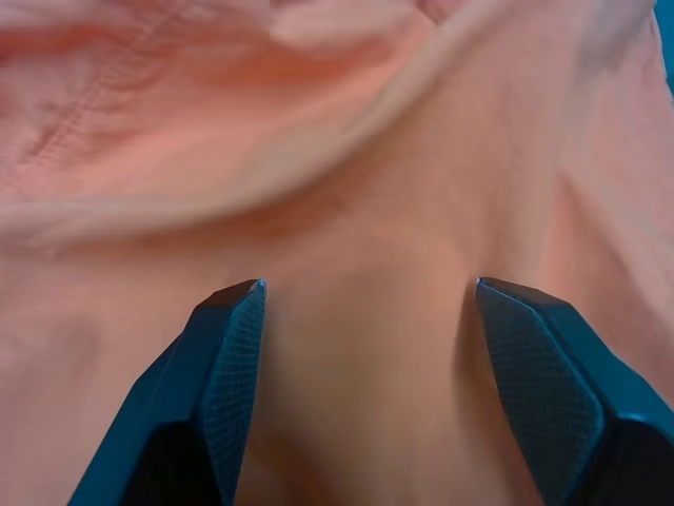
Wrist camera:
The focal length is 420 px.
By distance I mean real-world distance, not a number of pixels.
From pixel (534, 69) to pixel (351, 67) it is 5.2 centimetres.
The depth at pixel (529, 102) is 11.5 centimetres.
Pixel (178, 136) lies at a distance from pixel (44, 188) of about 3.5 centimetres.
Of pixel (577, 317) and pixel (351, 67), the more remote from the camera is pixel (351, 67).
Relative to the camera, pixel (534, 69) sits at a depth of 11.7 centimetres.
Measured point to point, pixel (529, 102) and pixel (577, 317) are 6.9 centimetres apart.
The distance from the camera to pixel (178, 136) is 11.2 centimetres.
